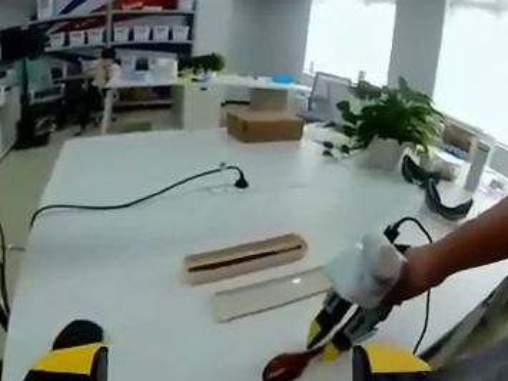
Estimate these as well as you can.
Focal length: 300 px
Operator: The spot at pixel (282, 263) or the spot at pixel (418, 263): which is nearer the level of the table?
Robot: the spot at pixel (282, 263)
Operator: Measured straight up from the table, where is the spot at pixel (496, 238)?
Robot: 23.5 cm
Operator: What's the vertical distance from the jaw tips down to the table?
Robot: 25.1 cm
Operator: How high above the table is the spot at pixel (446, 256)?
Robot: 19.5 cm
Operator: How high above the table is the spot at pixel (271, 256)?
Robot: 1.8 cm
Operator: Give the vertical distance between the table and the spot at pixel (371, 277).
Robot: 18.5 cm
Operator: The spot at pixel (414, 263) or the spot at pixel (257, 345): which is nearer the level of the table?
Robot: the spot at pixel (257, 345)
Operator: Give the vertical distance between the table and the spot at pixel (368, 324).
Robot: 9.8 cm
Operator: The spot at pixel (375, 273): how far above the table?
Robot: 19.0 cm
